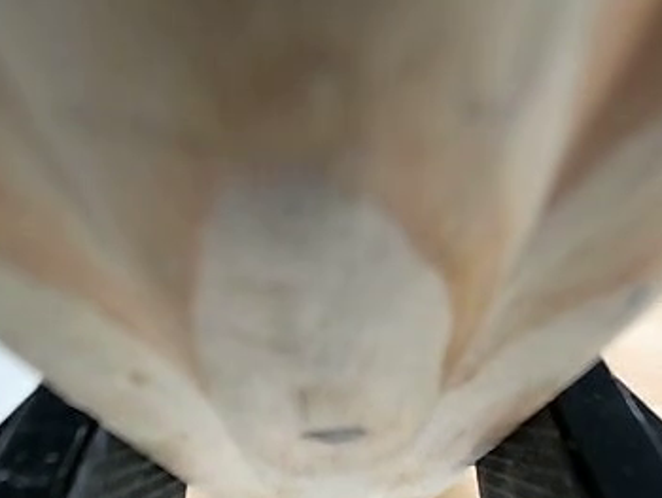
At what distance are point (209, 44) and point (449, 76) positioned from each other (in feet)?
0.06

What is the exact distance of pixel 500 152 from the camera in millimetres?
50

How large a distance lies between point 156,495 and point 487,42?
0.06m

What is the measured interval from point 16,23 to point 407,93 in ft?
0.10

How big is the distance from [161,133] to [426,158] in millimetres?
23

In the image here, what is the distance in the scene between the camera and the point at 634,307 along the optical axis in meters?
0.06

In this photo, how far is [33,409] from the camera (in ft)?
0.20

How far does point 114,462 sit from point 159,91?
41 mm

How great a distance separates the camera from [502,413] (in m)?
0.07

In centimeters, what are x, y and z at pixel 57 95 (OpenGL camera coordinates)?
(-2.2, 1.2, -4.6)

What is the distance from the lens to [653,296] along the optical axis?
0.204ft

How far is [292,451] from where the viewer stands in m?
0.07

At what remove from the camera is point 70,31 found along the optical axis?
0.04 metres

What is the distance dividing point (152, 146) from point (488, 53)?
2.8cm

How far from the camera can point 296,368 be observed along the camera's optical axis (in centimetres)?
5.8

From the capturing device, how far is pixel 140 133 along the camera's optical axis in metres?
0.05

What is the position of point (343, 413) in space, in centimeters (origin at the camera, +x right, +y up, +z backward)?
(0.1, -1.8, -6.1)

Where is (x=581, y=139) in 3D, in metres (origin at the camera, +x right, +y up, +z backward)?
(0.022, 0.009, -0.051)
